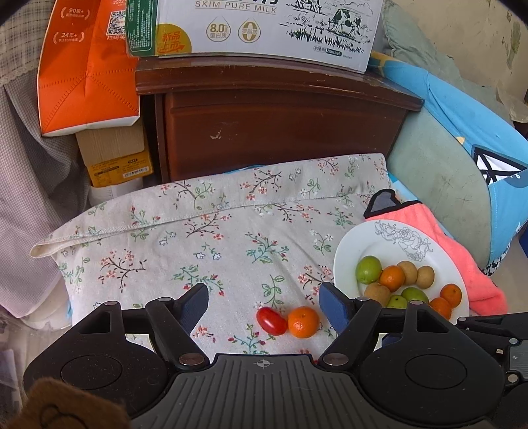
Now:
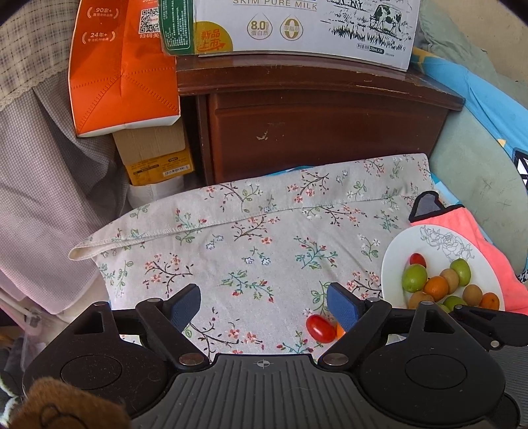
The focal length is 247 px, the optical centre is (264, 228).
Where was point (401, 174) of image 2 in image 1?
[357, 173]
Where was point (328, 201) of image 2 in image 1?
[281, 198]
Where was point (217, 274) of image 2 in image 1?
[169, 269]
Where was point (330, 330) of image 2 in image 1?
[281, 322]
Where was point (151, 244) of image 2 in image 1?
[107, 240]
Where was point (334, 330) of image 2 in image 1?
[286, 323]
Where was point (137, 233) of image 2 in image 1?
[94, 230]
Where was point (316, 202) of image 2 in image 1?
[269, 200]
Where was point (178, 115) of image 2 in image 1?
[138, 115]
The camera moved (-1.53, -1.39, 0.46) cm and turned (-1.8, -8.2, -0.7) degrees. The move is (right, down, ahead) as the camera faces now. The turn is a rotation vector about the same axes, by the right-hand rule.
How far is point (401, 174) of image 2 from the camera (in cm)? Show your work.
Same point in image 1: (357, 173)
Lens distortion: too large to triangulate
Estimated depth ≈ 36.6 cm
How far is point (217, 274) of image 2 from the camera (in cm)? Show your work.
Same point in image 1: (169, 269)
Lens distortion: too large to triangulate
Estimated depth ≈ 25.0 cm
